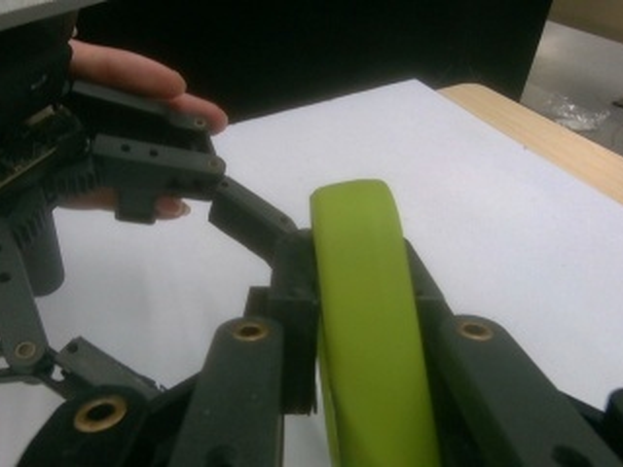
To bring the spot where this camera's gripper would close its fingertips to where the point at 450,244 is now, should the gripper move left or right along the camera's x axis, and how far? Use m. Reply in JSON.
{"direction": "right", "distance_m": 0.101}

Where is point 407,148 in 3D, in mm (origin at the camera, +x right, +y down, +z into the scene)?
(98, -86, 433)

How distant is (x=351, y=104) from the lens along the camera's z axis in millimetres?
511

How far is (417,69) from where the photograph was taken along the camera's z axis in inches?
44.72

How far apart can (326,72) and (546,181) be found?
70.3 centimetres

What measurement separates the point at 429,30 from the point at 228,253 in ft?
3.259

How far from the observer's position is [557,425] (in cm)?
5.2

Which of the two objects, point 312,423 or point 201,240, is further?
point 201,240

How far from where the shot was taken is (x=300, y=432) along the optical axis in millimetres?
226

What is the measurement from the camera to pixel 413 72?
113.5 centimetres

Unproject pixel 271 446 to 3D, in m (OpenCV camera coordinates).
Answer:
(-0.005, 0.024, 0.048)

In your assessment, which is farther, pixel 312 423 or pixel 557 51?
pixel 557 51

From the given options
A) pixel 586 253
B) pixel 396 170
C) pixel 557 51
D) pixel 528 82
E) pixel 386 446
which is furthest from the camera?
pixel 557 51

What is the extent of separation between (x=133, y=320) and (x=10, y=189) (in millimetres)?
178

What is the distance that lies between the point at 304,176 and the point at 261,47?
1.857 ft

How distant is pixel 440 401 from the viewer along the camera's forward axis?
70mm

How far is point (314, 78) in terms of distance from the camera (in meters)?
0.968

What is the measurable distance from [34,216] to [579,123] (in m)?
1.997

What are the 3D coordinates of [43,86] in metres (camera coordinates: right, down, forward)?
(-0.079, -0.043, 0.122)

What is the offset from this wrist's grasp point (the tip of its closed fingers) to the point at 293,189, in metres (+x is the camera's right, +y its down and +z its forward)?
(-0.023, -0.047, 0.279)

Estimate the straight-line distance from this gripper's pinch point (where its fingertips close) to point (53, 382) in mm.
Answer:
87

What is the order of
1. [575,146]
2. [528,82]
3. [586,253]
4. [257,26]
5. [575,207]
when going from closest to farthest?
1. [586,253]
2. [575,207]
3. [575,146]
4. [257,26]
5. [528,82]

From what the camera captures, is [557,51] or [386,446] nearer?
[386,446]

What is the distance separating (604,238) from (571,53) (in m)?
2.433

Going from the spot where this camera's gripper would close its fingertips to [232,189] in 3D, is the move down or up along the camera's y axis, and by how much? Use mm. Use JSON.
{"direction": "up", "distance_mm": 24}

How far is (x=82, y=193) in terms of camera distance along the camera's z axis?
0.154m

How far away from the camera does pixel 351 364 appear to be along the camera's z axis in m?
0.072
